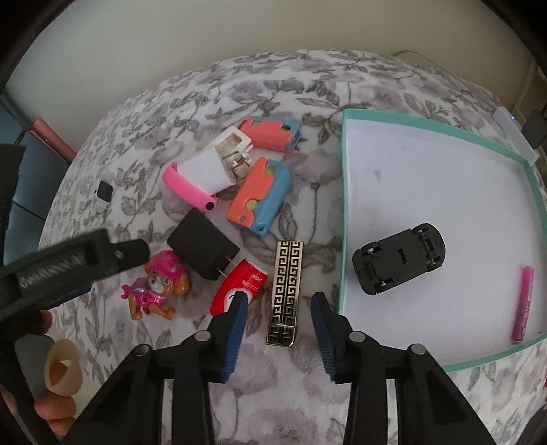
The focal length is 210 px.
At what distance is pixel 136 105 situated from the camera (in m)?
0.40

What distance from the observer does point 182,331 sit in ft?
0.55

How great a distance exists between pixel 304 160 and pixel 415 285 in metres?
0.16

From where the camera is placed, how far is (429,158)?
16.8 cm

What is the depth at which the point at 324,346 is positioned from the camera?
8.3 centimetres

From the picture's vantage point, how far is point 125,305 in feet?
0.63

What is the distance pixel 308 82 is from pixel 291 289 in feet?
0.95

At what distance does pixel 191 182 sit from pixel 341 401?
220 mm

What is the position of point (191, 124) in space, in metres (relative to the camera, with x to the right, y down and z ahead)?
(-0.131, -0.179, 0.268)

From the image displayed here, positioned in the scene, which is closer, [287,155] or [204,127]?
[287,155]

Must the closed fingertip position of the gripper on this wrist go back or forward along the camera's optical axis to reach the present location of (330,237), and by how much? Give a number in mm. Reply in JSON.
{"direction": "forward", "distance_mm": 40}

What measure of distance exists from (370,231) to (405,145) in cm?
11.4

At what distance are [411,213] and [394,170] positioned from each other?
0.154 feet

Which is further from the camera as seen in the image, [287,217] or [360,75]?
[360,75]

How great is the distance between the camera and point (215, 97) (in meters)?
0.28

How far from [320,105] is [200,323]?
279mm

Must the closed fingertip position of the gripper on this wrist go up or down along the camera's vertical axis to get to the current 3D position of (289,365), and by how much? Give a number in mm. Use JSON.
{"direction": "down", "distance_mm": 60}

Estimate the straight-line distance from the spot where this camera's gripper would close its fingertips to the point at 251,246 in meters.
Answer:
0.07

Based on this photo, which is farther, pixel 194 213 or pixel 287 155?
pixel 287 155

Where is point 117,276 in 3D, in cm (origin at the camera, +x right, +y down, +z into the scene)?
(-20.2, 4.4, 20.7)

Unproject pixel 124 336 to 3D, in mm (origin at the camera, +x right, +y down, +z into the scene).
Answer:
(-177, 111, 179)

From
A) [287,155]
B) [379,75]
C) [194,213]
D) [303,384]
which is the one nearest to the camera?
[303,384]

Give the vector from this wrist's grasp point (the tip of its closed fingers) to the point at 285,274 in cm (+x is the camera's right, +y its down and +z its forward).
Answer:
(0.5, -1.2, 2.4)

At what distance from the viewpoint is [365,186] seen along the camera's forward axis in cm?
17.4

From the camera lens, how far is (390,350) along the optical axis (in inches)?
2.73

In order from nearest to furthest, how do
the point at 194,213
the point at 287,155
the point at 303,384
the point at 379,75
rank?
the point at 303,384, the point at 194,213, the point at 287,155, the point at 379,75

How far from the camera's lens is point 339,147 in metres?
0.20
